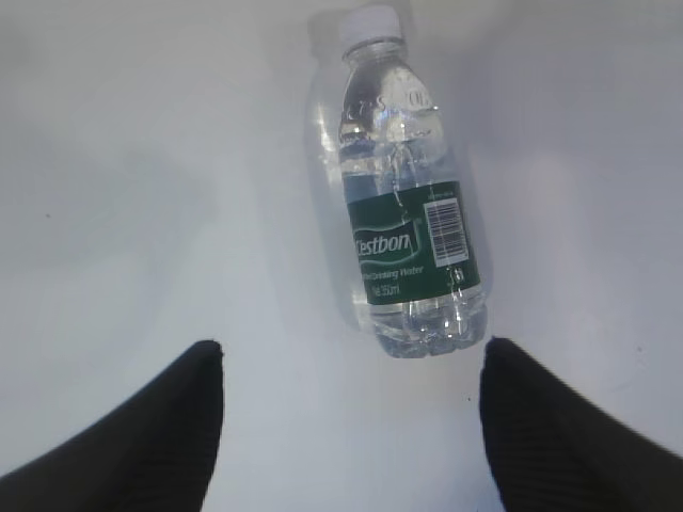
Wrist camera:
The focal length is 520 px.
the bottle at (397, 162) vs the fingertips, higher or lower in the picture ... Higher.
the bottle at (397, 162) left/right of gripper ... Right.
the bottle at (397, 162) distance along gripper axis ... 16 cm.
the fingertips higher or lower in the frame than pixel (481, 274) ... Lower.
